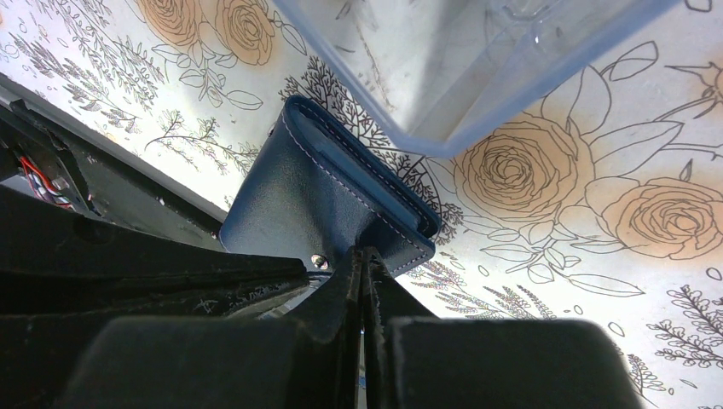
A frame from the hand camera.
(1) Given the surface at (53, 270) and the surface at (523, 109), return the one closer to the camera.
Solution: The surface at (53, 270).
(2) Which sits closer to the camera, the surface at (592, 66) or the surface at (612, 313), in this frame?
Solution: The surface at (592, 66).
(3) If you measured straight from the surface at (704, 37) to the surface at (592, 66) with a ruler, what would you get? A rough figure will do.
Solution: 0.02 m.
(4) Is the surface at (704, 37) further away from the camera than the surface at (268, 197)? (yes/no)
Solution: No.
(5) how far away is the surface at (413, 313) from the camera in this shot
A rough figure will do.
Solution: 0.08 m.
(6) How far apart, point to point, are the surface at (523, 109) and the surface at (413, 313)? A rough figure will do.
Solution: 0.06 m.
